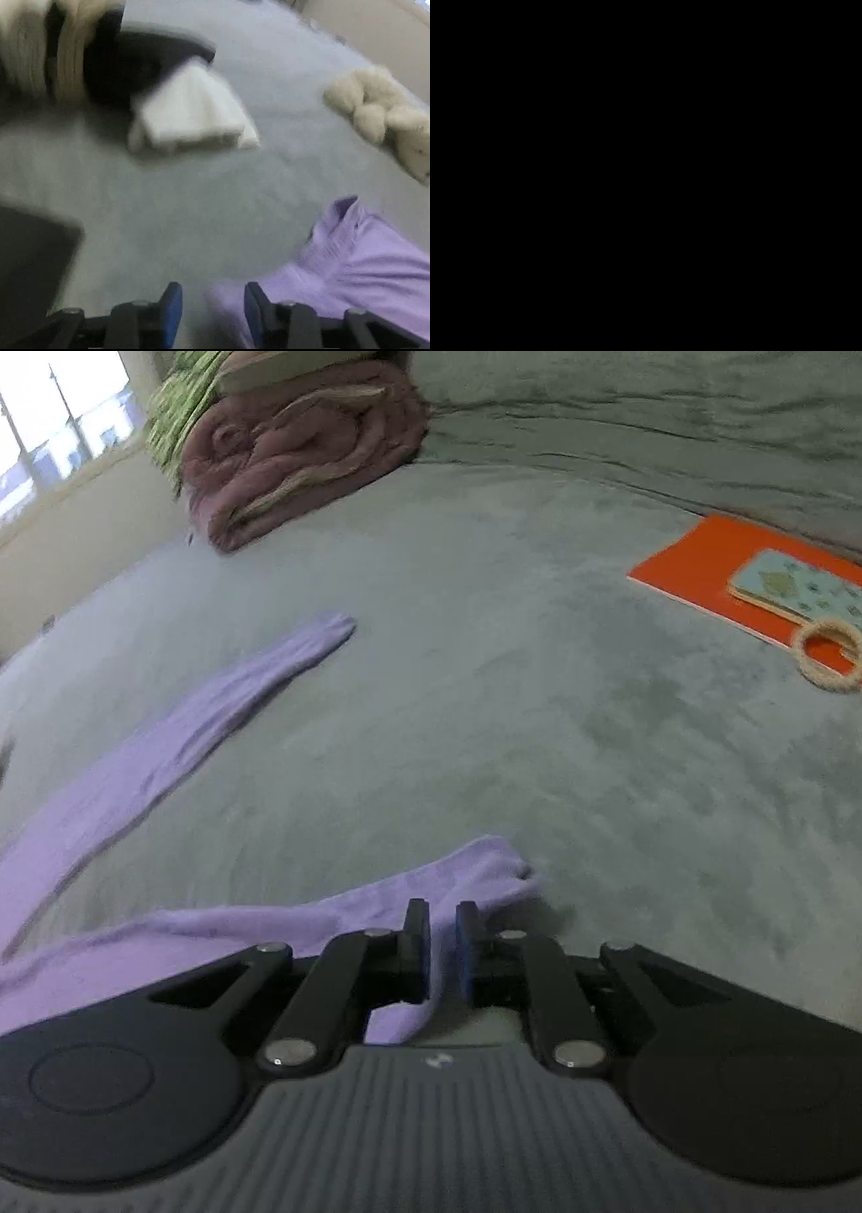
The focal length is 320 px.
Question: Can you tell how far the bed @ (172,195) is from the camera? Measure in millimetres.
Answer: 256

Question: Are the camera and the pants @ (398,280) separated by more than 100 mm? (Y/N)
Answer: Y

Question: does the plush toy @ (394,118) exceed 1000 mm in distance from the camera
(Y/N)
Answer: N

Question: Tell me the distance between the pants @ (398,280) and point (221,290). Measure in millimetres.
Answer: 208

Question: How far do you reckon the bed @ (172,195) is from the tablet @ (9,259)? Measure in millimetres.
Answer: 135

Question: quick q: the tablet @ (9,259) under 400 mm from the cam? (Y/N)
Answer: Y

